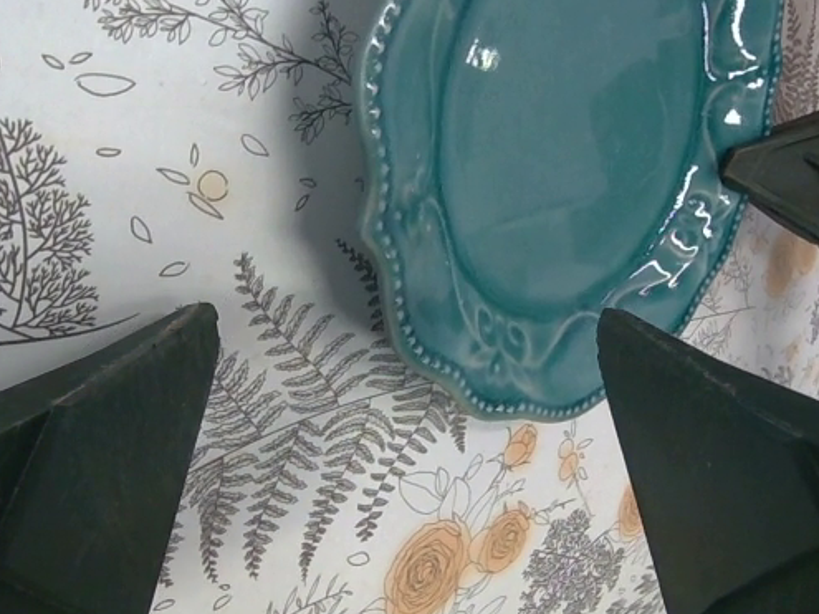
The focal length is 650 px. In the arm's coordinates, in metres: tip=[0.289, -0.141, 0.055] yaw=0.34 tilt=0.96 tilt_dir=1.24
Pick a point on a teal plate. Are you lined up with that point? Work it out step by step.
Teal plate: at (569, 57)
Where the gripper would land if lowered straight down: (314, 291)
Offset right in the picture: about 0.090 m
Offset up in the picture: about 0.067 m
Picture right, in the arm's axes = (cos(yaw), sin(yaw)) = (cos(0.34), sin(0.34)) = (0.943, 0.333)
Picture up, in the arm's axes = (-sin(yaw), cos(yaw)) = (-0.333, 0.943)
Move = offset right * picture right + offset up * picture up = 0.090 * (0.943, 0.333) + 0.067 * (-0.333, 0.943) = (0.063, 0.093) m
Target = tip + move = (0.289, -0.141) + (0.063, 0.093) = (0.352, -0.048) m
Distance to move = sqrt(0.063^2 + 0.093^2) = 0.112 m
Lined up (within 0.02 m)? 0.112 >= 0.02, so no
